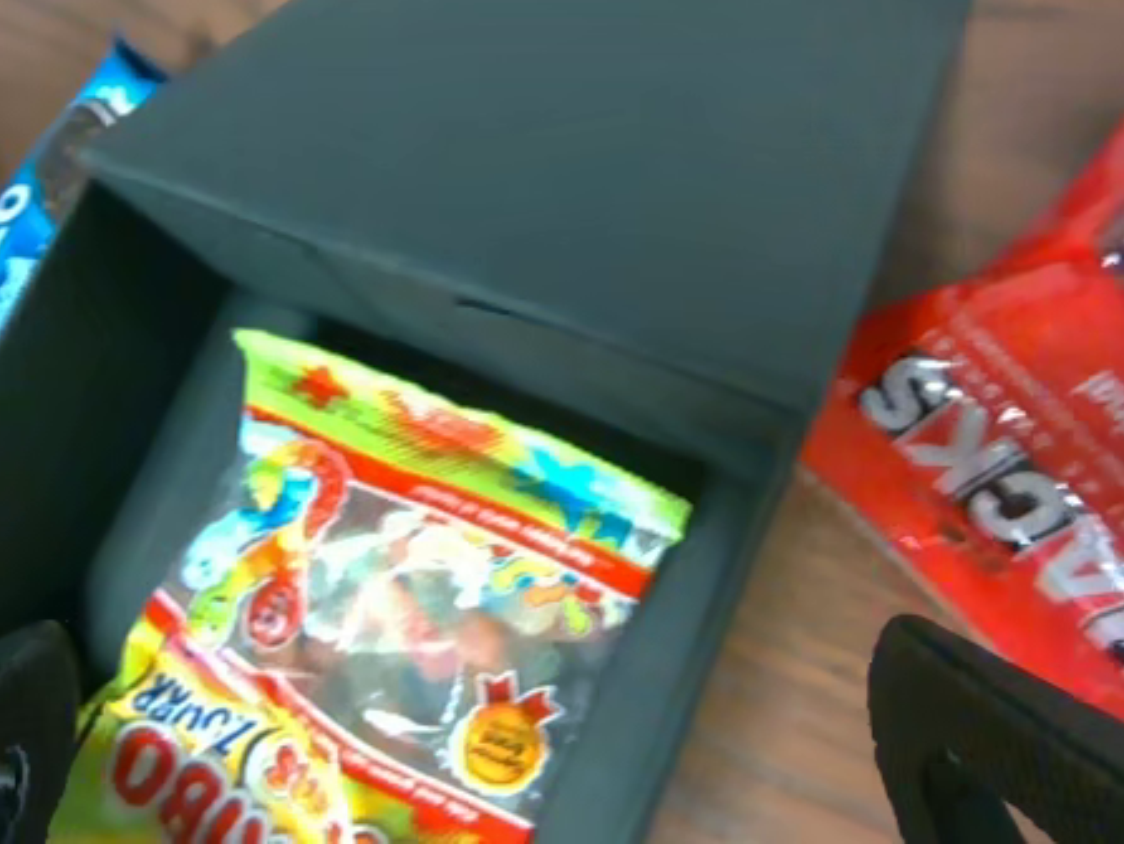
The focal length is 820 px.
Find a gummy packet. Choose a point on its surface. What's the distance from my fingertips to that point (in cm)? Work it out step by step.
Where the fingertips would meet: at (459, 686), depth ≈ 9.5 cm
Gummy packet: at (404, 588), depth ≈ 22.2 cm
Ahead = object depth − fingertip depth = 22.2 − 9.5 = 12.7 cm
Right of the fingertips ≈ -1.5 cm
Down from the fingertips ≈ 2.0 cm
Straight-line distance = √(ahead² + right² + down²) = √(12.7² + (-1.5)² + 2.0²) = 12.9 cm
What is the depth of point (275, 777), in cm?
22.3
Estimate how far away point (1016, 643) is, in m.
0.181
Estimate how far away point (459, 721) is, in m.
0.213
